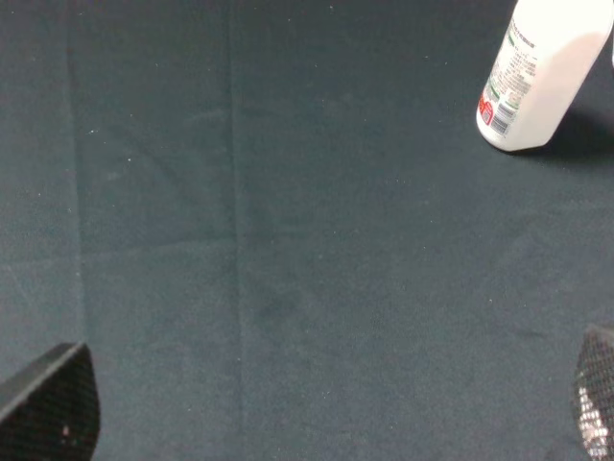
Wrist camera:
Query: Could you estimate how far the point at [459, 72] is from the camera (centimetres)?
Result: approx. 46.3 cm
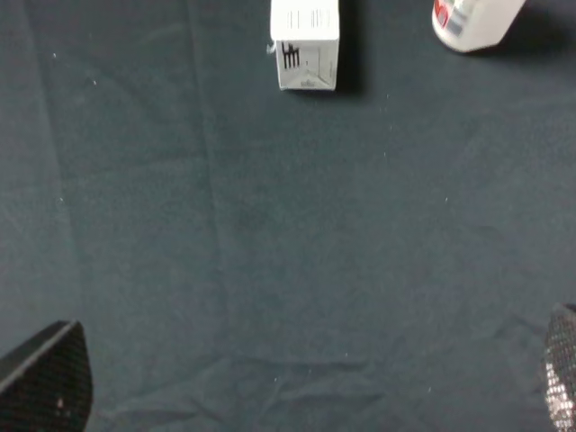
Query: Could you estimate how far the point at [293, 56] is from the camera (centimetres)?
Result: approx. 36.0 cm
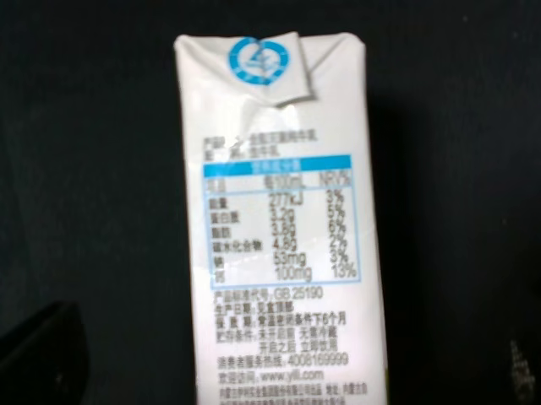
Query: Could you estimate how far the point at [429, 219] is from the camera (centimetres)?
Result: approx. 17.4 cm
